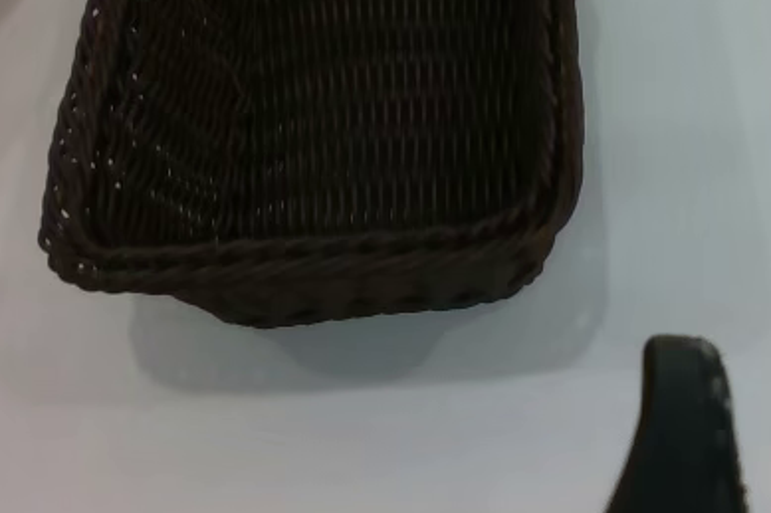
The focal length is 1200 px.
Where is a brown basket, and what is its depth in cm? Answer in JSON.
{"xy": [322, 111], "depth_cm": 55.1}
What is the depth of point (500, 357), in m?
0.488
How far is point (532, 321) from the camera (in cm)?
49.5
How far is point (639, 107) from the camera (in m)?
0.549
